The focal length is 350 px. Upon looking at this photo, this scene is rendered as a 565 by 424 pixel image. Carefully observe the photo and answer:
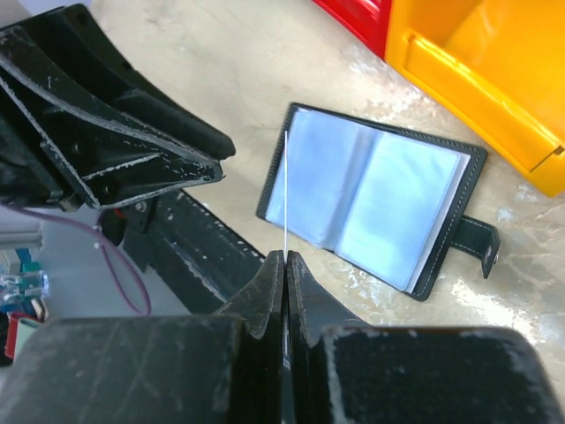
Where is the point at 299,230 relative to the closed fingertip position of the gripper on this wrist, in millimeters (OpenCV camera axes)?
(9, -8, 126)

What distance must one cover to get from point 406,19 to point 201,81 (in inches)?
9.93

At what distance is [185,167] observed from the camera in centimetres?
20.3

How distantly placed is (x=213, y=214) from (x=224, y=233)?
29mm

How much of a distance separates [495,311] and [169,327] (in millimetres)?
220

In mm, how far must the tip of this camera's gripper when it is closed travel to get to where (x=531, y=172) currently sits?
122

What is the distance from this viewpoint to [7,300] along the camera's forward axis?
24.62 inches

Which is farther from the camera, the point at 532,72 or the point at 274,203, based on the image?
the point at 274,203

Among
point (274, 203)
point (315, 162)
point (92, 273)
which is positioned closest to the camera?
point (315, 162)

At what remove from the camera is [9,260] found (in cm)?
71.4

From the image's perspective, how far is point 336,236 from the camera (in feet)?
0.861

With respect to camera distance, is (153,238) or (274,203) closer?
(274,203)

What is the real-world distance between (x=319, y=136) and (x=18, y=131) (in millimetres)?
189

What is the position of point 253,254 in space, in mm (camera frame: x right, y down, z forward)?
(-33, 35, 324)

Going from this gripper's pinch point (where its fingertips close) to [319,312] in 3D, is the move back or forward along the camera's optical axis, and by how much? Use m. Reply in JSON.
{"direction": "back", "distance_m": 0.067}

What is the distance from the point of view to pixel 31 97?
0.173 meters

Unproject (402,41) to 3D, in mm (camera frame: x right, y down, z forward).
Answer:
(61, -95, 185)

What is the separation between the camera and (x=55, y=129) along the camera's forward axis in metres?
0.183

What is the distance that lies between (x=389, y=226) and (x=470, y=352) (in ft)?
0.688

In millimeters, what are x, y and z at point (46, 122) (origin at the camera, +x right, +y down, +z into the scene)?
(-127, -50, 179)

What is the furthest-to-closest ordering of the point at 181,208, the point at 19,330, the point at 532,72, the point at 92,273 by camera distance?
the point at 19,330, the point at 92,273, the point at 181,208, the point at 532,72

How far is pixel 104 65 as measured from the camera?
198mm

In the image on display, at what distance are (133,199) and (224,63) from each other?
198mm

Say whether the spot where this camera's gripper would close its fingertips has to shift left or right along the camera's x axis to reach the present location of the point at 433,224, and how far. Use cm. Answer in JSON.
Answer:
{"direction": "right", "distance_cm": 9.1}

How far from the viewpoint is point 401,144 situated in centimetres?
22.9

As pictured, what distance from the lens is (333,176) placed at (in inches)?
10.28

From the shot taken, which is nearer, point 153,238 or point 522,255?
point 522,255
